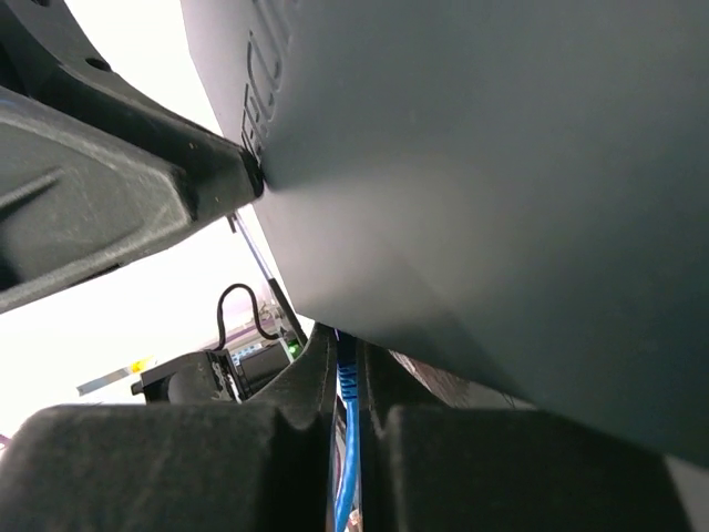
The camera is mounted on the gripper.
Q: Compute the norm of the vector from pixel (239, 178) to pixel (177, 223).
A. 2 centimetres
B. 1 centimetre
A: A.
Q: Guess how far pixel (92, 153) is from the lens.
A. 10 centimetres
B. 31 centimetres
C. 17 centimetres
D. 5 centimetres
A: A.
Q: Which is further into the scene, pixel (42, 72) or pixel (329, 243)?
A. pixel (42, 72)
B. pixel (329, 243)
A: A.
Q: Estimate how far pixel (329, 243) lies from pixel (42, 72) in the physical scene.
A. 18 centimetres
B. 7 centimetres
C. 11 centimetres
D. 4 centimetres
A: C.
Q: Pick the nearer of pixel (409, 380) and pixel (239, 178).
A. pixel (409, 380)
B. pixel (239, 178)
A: A.
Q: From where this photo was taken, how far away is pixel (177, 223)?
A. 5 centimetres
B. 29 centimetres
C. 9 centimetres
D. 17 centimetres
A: C.
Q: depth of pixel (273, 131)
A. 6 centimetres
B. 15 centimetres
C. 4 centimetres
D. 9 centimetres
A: D.
